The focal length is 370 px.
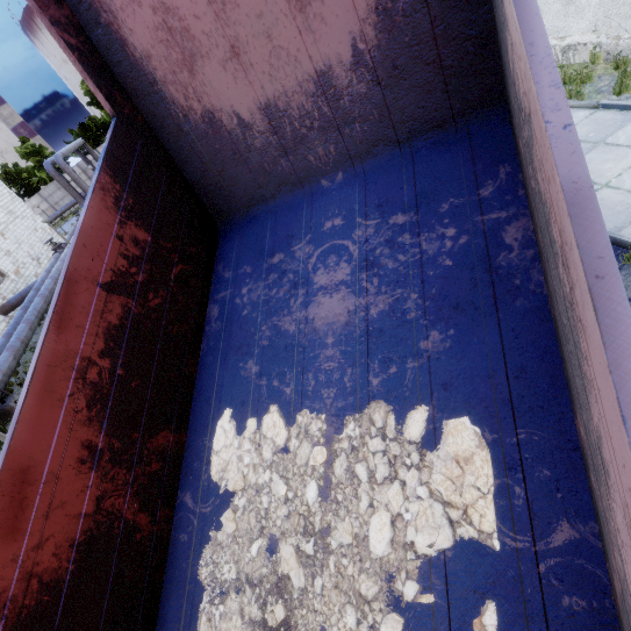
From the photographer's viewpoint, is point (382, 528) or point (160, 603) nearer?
point (382, 528)

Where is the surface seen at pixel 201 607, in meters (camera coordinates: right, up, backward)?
(-0.83, -2.13, -2.56)

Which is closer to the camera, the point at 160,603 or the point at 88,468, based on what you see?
the point at 88,468

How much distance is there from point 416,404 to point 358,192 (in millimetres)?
1985

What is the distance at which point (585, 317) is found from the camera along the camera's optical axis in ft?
3.54

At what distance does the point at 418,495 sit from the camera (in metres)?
2.16

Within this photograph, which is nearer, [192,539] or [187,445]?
[192,539]

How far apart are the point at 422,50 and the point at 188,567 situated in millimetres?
4285

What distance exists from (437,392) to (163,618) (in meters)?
2.73

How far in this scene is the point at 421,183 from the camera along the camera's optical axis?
10.2 feet

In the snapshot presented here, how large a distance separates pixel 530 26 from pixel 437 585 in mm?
2545

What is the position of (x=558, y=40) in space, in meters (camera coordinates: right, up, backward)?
(6.24, 7.04, -10.19)

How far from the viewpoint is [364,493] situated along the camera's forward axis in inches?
91.2

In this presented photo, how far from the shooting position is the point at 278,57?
308 centimetres

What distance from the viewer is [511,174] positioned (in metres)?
2.72

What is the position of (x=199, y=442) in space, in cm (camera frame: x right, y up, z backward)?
(-104, -114, -324)

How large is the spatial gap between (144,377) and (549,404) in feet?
9.60

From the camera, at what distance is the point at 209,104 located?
345 cm

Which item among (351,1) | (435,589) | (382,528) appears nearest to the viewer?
(435,589)

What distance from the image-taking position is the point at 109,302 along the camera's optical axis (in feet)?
9.72

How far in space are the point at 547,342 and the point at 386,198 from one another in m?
1.72

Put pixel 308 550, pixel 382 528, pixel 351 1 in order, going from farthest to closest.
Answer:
pixel 351 1
pixel 308 550
pixel 382 528

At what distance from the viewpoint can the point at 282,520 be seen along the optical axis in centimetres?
252
